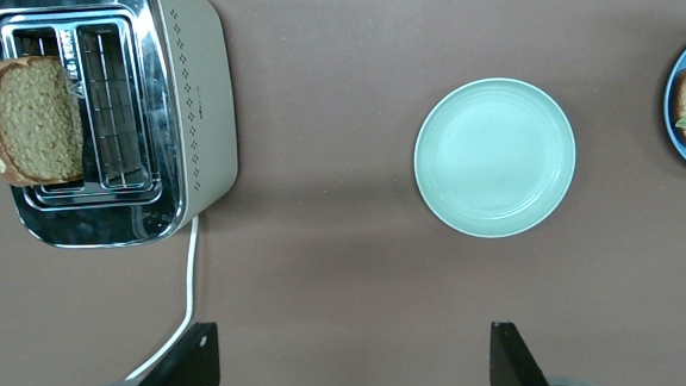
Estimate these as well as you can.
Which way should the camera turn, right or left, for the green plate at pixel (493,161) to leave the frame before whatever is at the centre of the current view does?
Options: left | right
left
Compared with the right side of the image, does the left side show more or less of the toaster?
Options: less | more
more
